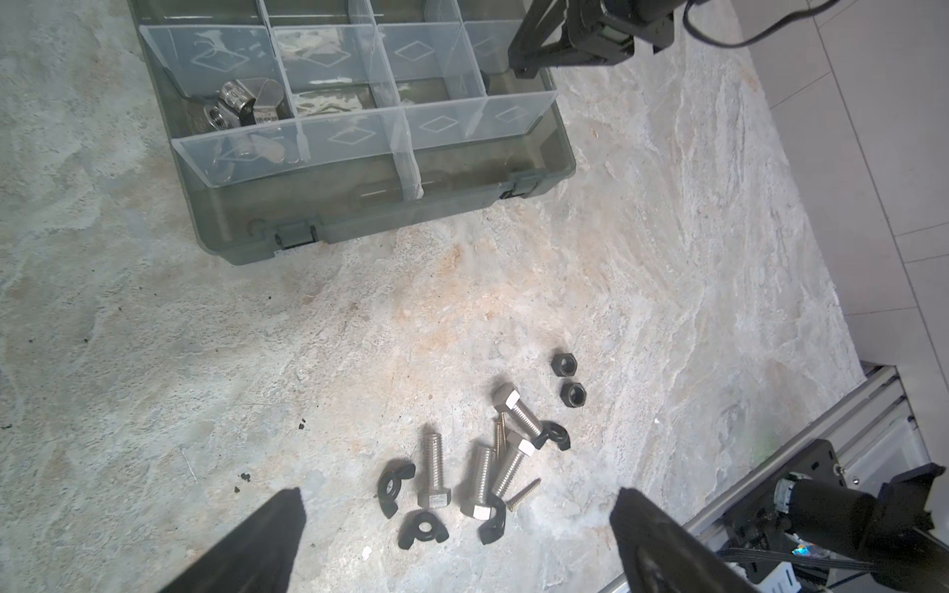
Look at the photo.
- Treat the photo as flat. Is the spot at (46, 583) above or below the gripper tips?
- Below.
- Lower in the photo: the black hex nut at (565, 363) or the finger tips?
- The finger tips.
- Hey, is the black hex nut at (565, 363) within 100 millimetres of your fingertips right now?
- No.
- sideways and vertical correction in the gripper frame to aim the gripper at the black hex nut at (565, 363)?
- Right by 109 millimetres, down by 98 millimetres.
